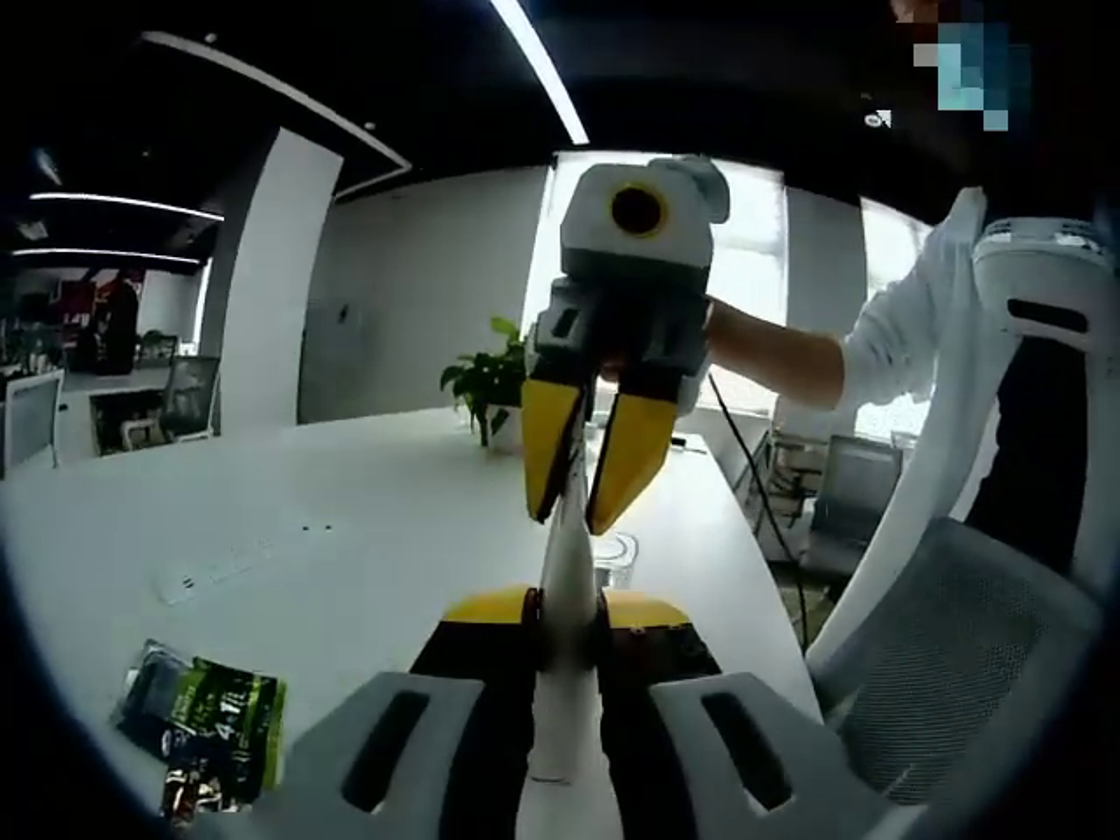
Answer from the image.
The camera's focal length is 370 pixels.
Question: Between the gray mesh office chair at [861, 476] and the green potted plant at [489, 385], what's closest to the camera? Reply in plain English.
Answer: Of the gray mesh office chair at [861, 476] and the green potted plant at [489, 385], the lower depth value goes to the green potted plant.

